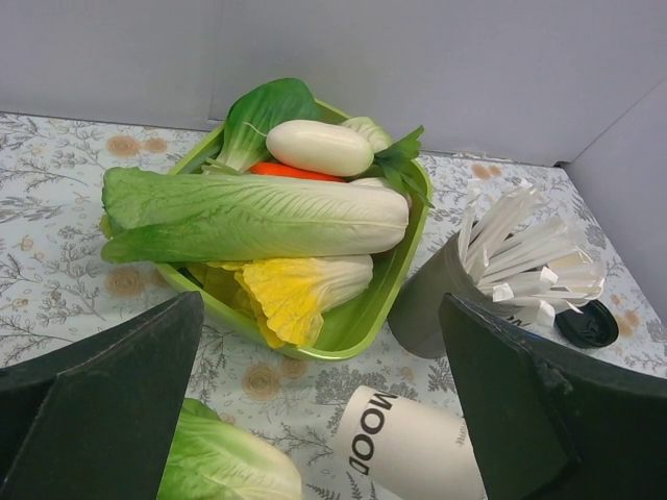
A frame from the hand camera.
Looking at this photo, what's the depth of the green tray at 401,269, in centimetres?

47.3 cm.

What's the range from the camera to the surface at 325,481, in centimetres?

40.1 cm.

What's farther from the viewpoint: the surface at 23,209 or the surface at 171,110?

The surface at 171,110.

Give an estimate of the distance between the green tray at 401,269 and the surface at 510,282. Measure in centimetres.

11.7 cm.

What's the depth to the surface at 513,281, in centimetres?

43.7 cm.

